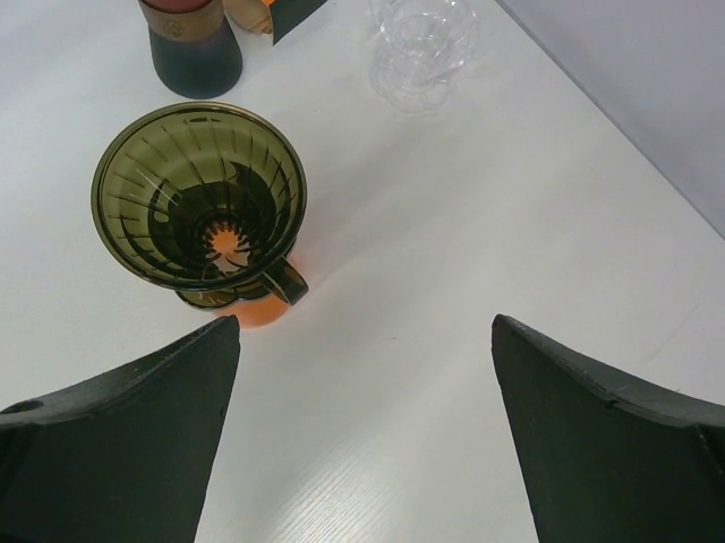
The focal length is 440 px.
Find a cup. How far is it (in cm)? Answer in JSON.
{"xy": [199, 191], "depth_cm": 27.4}
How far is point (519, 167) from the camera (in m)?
0.501
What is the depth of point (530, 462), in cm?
11.4
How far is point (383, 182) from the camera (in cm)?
47.0
